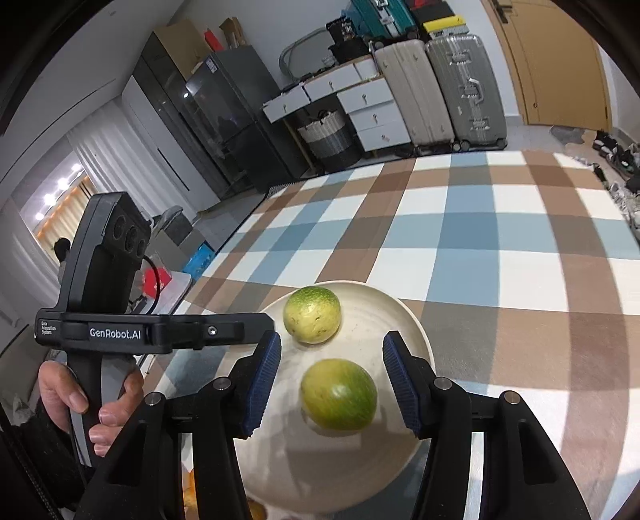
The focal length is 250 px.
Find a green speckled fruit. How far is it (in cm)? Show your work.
Pixel: (312, 314)
Endpoints: (308, 286), (315, 344)
Size in pixels = √((315 − 308)² + (344 − 286)²) = 58 px
Actual size ≈ 4.8 cm
Distance from the camera = focal length × actual size ÷ size in pixels = 250 × 4.8 ÷ 58 = 20.7 cm
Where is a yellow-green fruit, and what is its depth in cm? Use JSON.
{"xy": [338, 395], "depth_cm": 12.9}
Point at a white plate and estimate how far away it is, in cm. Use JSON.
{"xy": [412, 320], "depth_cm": 16.6}
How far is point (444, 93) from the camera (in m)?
1.02
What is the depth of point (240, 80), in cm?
142.0
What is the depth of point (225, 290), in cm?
37.4
